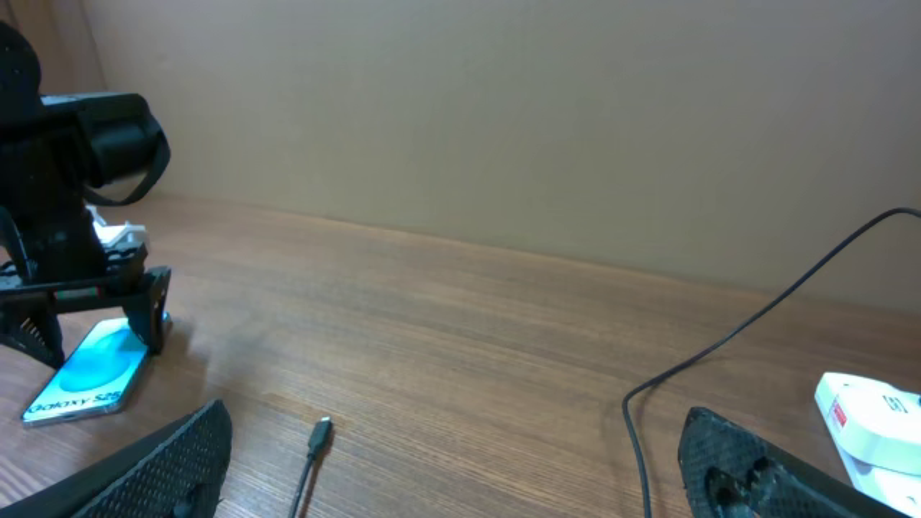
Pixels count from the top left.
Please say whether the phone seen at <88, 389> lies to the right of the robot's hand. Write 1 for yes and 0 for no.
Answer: 0
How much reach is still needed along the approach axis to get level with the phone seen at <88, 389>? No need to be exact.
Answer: Close to 22 centimetres.
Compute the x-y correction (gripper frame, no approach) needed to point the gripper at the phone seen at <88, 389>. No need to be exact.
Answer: Move 30 centimetres left and 18 centimetres down.
